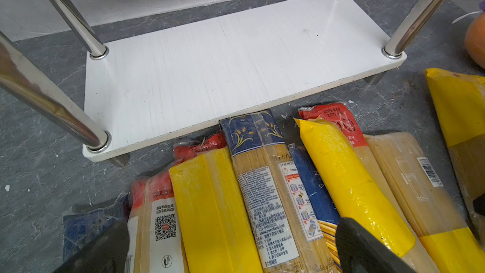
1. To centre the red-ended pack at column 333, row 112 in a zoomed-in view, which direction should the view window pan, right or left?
right
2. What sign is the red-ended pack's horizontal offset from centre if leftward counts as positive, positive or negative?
negative
